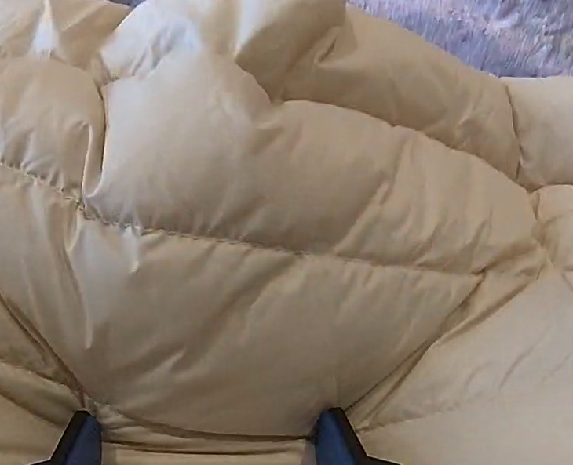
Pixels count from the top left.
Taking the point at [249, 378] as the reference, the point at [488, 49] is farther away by 0.218 metres.
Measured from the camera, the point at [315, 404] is 0.112 metres away.
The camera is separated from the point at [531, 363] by 0.116 metres.
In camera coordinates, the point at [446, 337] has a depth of 0.122 metres.
